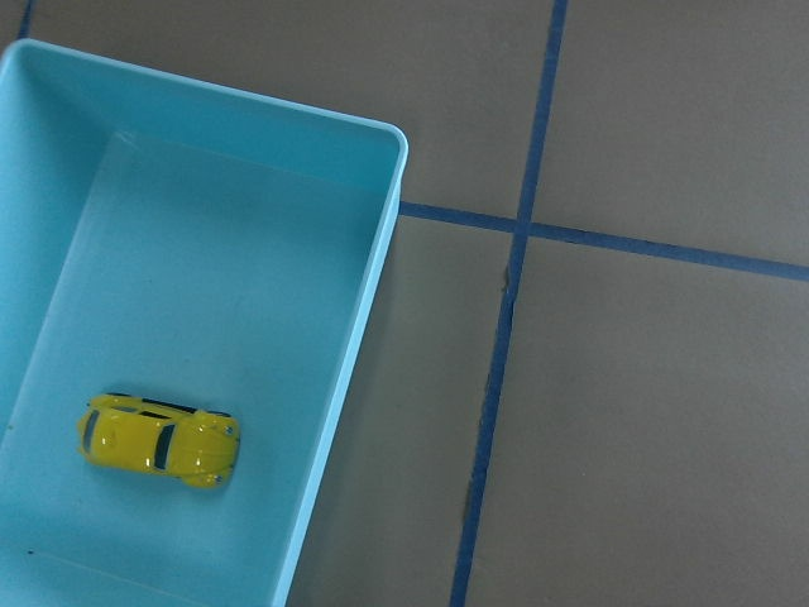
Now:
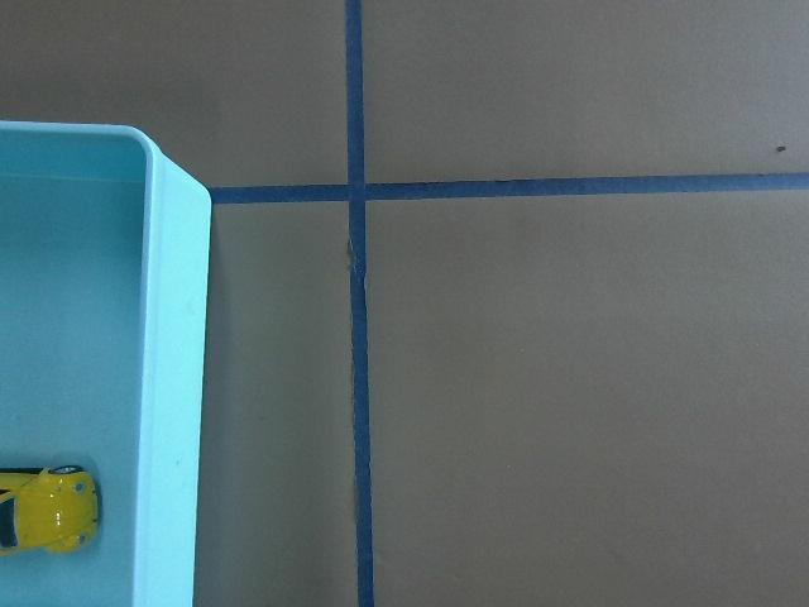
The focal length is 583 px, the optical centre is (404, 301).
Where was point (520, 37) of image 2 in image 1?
[683, 128]
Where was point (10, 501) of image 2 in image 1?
[171, 427]
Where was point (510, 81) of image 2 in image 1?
[669, 162]
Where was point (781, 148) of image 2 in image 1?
out of view
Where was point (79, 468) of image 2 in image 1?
[229, 415]
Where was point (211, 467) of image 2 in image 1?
[344, 442]
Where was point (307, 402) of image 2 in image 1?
[443, 401]
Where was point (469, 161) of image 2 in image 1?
[624, 220]
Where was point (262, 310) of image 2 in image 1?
[419, 311]
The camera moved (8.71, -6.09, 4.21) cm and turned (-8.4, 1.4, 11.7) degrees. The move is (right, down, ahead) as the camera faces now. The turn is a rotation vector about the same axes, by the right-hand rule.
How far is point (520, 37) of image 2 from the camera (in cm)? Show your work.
Same point in image 1: (683, 128)
Lens distortion: small
Without the rotation = (683, 128) rotated by (8.4, -1.4, -11.7) degrees = (631, -23)
Parallax in x = 631 - 520 = 111 px
Pixels from centre = 631 - 404 = 227 px
Depth = (focal length * move right - pixels from centre * move ahead) / parallax = (583 * 8.71 - 227 * 4.21) / 111 = (5077.93 - 955.67) / 111 = 4122.26 / 111 = 37.1 cm
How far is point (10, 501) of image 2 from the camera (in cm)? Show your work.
Same point in image 1: (171, 427)
Lens distortion: small
Without the rotation = (171, 427) rotated by (8.4, -1.4, -11.7) degrees = (182, 386)
Parallax in x = 182 - 10 = 172 px
Pixels from centre = 182 - 404 = -222 px
Depth = (focal length * move right - pixels from centre * move ahead) / parallax = (583 * 8.71 - (-222) * 4.21) / 172 = (5077.93 - (-934.62)) / 172 = 6012.55 / 172 = 35.0 cm
